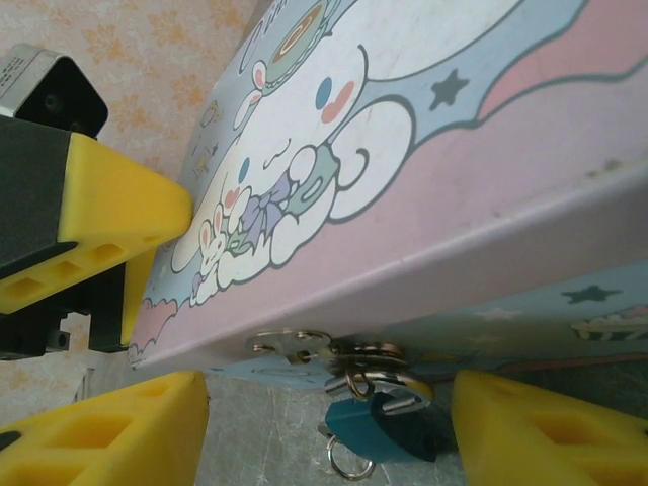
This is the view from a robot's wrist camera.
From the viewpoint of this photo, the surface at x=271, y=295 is 7.0 cm away.
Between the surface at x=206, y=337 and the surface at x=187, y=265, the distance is 3.4 cm.
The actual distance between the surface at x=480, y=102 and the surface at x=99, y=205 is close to 10.5 cm.
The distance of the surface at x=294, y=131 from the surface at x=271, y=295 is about 3.7 cm.
